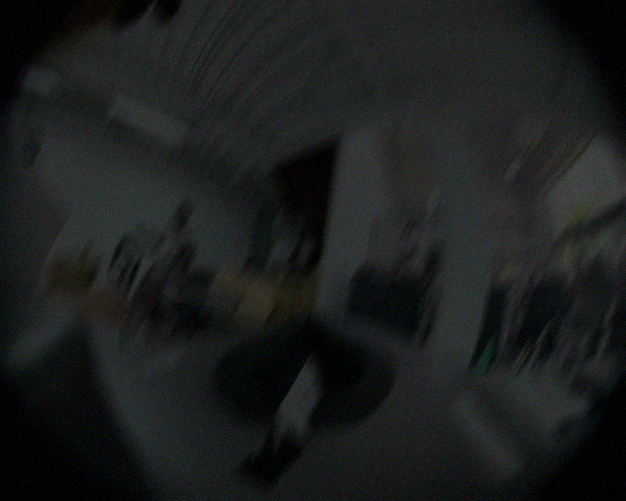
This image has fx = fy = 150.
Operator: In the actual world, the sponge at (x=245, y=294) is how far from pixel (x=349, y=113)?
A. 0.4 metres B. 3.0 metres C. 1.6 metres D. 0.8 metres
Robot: C. 1.6 metres
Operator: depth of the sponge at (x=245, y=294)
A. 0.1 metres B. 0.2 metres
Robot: B. 0.2 metres
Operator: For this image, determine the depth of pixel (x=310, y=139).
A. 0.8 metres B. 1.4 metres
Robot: B. 1.4 metres
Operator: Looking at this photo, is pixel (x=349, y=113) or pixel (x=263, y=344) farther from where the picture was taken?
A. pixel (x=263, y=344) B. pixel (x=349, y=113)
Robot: B. pixel (x=349, y=113)
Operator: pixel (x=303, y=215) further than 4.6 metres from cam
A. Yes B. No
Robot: B. No
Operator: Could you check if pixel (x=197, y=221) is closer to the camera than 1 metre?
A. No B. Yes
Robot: A. No
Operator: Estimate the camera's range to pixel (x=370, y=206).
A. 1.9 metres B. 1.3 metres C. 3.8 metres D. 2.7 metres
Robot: A. 1.9 metres
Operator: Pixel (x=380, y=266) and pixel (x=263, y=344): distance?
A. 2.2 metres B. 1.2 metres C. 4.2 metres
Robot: B. 1.2 metres
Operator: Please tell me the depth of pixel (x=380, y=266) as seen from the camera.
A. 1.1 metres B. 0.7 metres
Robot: A. 1.1 metres
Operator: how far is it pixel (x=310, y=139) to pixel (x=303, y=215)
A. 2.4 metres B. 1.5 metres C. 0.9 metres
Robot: B. 1.5 metres
